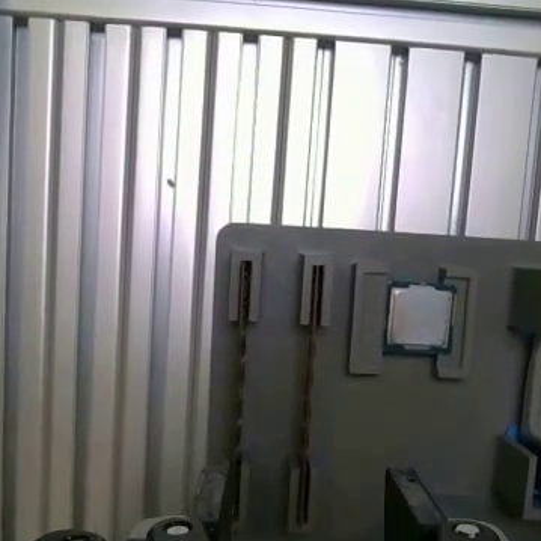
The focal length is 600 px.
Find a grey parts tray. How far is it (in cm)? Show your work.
Position in the image: (305, 369)
Edges: (211, 403), (516, 419)
Size in the image = √((516 - 211)² + (419 - 403)²) = 305 px
True size ≈ 16.9 cm
Distance = focal length · true size / size in the image = 600 · 16.9 / 305 = 33.2 cm
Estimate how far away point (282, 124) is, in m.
0.315
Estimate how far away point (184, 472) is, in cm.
33.3
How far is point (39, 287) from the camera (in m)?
0.320
